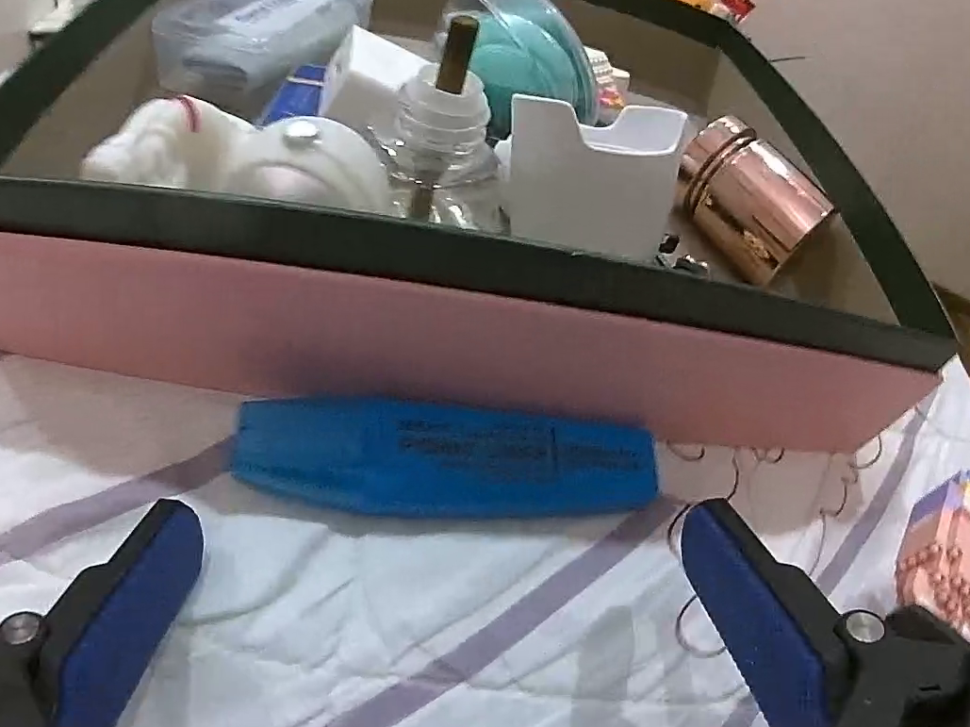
> Can you estimate how wide the flat blue marker-shaped case at (x=445, y=459) actually is?
A. 25 mm
B. 47 mm
C. 13 mm
D. 89 mm
A
> closer one? the teal round case at (x=521, y=45) / the flat blue marker-shaped case at (x=445, y=459)
A. the flat blue marker-shaped case
B. the teal round case
A
> Quick check: how far is the pink box at (x=412, y=319) from the flat blue marker-shaped case at (x=445, y=459)?
A. 33 mm
B. 68 mm
C. 16 mm
A
